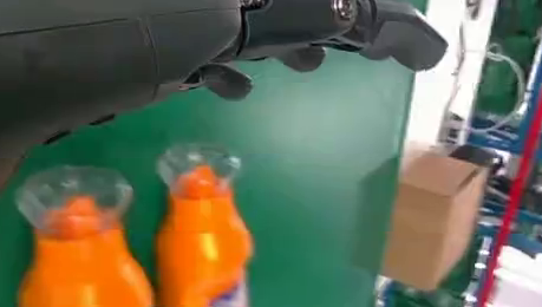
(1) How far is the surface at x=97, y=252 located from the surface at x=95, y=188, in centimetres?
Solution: approx. 4.0 cm
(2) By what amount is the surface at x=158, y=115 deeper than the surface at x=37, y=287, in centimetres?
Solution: approx. 8.5 cm
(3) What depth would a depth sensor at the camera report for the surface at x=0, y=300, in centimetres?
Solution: approx. 31.9 cm
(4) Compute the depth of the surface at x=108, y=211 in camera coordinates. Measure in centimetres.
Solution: approx. 32.6 cm
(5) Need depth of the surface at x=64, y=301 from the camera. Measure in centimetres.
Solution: approx. 31.5 cm
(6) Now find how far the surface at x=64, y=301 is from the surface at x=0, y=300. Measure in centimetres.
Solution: approx. 4.0 cm
